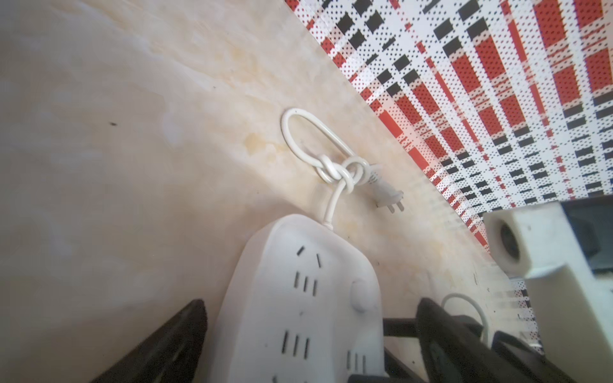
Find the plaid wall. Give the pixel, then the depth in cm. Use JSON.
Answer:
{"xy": [497, 99], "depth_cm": 38.5}

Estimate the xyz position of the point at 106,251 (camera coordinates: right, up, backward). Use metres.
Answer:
(-0.083, -0.023, -0.087)

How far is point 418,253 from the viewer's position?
11.18 inches

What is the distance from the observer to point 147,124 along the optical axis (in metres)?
0.116

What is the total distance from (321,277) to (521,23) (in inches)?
17.26

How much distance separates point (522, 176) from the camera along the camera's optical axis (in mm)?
494

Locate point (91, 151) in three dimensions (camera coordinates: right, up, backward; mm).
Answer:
(-98, 16, -96)

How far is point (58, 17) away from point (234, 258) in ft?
0.465

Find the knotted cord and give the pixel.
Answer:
[342, 172]

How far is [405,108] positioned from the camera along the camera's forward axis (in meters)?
0.434

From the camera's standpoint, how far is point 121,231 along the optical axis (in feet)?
0.303

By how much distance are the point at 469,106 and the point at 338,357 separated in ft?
1.538

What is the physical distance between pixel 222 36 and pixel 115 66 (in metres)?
0.093

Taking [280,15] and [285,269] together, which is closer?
[285,269]

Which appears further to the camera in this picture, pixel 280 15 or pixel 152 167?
pixel 280 15

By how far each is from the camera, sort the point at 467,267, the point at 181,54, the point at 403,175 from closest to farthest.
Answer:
the point at 181,54, the point at 403,175, the point at 467,267

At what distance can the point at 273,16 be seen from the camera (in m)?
0.256

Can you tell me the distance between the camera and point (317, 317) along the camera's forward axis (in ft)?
0.349

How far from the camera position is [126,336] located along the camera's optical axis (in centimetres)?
8.2
